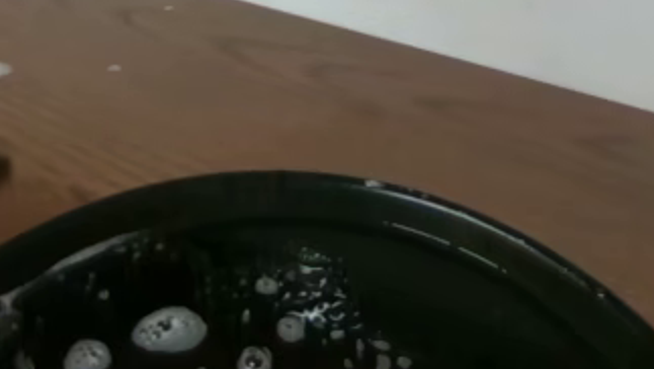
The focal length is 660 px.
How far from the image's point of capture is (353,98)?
1.724 ft

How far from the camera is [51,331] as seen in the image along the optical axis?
0.303m

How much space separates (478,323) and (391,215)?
0.253 ft

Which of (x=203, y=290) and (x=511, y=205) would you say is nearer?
(x=203, y=290)

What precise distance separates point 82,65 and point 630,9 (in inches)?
18.00

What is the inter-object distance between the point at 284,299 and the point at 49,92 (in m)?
0.261

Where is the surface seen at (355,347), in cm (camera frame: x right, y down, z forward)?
(1.3, 7.5, 31.4)

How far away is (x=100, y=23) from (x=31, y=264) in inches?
12.69

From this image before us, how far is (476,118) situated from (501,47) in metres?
0.111

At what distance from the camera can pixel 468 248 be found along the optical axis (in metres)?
0.356

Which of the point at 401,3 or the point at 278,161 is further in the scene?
the point at 401,3

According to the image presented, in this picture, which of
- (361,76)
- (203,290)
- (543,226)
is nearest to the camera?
(203,290)

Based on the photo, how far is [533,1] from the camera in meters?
0.563

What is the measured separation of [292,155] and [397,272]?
0.446 feet

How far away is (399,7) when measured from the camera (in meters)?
0.608

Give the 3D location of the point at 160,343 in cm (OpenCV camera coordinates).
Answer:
(-7.4, 7.0, 30.5)

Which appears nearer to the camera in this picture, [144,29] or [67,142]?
[67,142]

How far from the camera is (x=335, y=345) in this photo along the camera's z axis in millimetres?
313

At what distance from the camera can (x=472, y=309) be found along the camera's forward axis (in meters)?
0.330

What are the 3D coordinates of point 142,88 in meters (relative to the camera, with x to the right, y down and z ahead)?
(-0.140, -0.074, 0.497)

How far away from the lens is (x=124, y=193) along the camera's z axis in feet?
1.187

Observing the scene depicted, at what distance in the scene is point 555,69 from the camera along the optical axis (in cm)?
59.1

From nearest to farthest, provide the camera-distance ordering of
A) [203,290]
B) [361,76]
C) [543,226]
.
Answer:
1. [203,290]
2. [543,226]
3. [361,76]
